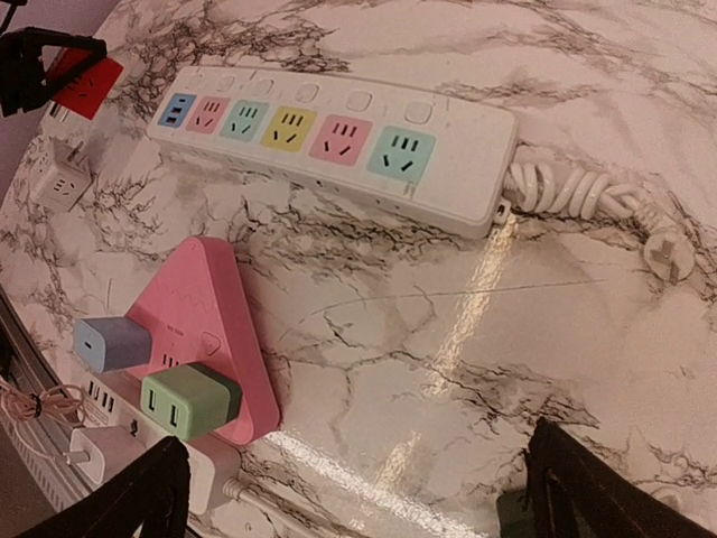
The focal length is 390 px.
Q: If this image were projected onto a see-through screen, is the white cube adapter @ (56, 179) on the left or right for viewers on the projector's side?
[a] right
[b] left
A: b
Q: If the arm jogs its gripper a bit to the left in the camera image, does that move it toward or away from the pink triangular socket @ (196, 319)?
[a] toward
[b] away from
A: a
Q: For the white cube adapter @ (56, 179) to come late in a sideways sweep across the picture, which side should the sweep start on, right or left?
[a] right
[b] left
A: a
Q: If a sheet were pulled sideways across the picture so it covered the pink triangular socket @ (196, 319) before the plug @ (87, 81), which side would it come from, left or right?
[a] right
[b] left
A: a
Q: If x increases rightward in the image, is the image x of the plug @ (87, 81) minus the image x of the white power strip @ (336, 129) positive or negative?
[a] negative
[b] positive
A: a
